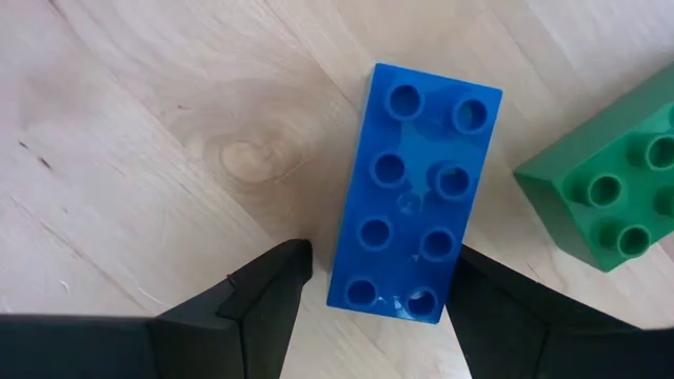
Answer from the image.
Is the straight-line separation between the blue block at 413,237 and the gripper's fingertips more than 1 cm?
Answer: Yes.
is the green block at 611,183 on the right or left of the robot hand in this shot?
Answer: Right.
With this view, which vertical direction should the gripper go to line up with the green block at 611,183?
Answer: Up.
